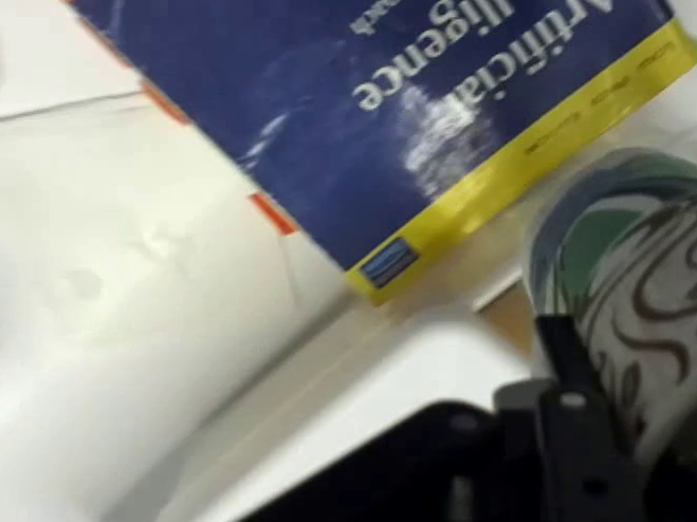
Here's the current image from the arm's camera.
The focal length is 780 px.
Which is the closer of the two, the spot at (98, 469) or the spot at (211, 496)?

The spot at (211, 496).

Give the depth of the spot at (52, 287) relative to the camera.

About 40.7 cm.

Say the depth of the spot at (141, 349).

About 42.9 cm.

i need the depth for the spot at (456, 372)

About 30.7 cm.

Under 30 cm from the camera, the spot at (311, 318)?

No.

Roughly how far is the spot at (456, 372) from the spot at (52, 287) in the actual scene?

About 21.8 cm.

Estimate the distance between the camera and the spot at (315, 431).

About 32.9 cm.

